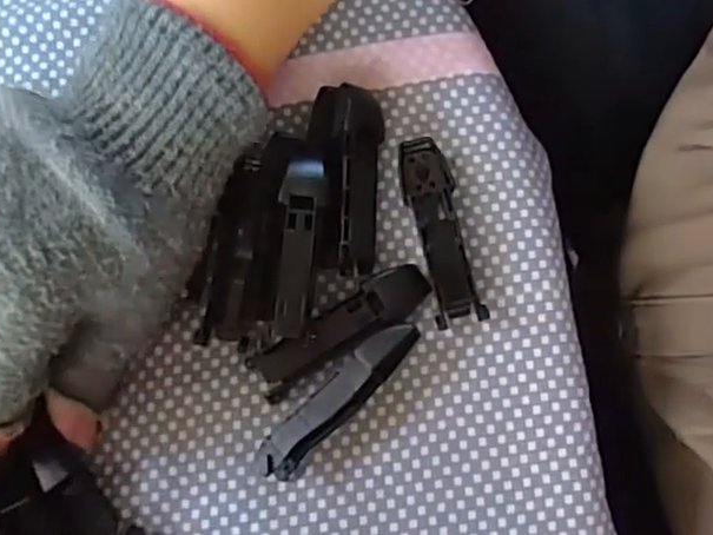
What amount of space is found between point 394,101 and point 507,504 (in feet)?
0.502

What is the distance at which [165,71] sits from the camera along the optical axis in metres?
0.229

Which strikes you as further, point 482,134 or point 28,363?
point 482,134

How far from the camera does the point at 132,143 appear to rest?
0.226 m

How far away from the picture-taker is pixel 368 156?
0.264m

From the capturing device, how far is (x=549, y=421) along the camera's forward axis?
0.838 feet

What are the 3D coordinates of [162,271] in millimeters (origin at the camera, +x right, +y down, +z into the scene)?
(-60, 1, 232)

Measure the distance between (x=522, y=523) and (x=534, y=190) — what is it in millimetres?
119

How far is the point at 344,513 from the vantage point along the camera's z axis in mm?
253

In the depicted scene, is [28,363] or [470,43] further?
[470,43]

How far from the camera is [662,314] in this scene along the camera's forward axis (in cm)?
30.2

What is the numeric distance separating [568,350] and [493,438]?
0.042 meters

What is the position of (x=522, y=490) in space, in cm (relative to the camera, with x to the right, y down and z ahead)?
(5.7, 7.7, 25.2)

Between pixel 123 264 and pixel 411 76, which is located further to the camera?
pixel 411 76

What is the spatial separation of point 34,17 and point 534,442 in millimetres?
251

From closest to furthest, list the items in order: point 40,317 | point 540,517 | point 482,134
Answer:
1. point 40,317
2. point 540,517
3. point 482,134

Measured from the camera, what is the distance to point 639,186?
31.3cm

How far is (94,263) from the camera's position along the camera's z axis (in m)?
0.215

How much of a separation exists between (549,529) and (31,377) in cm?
17.3

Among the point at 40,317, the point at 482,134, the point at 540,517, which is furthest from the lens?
the point at 482,134

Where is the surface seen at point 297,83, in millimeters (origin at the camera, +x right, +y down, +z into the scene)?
(-23, -71, 286)

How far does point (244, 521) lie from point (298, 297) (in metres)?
0.080

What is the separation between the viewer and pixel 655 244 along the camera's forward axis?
0.303 m
